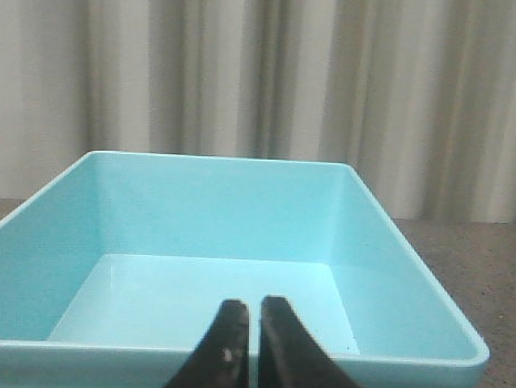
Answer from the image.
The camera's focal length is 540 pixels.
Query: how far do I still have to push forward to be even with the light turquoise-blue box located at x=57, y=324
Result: The light turquoise-blue box located at x=57, y=324 is 24.9 centimetres ahead.
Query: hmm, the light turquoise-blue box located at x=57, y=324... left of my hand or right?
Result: Left, as far as I can tell.
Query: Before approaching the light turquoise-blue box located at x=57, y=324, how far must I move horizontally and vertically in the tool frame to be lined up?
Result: Aligning the claw with the light turquoise-blue box located at x=57, y=324 in the gripper's own frame takes 13.9 centimetres to the left and 14.6 centimetres down.
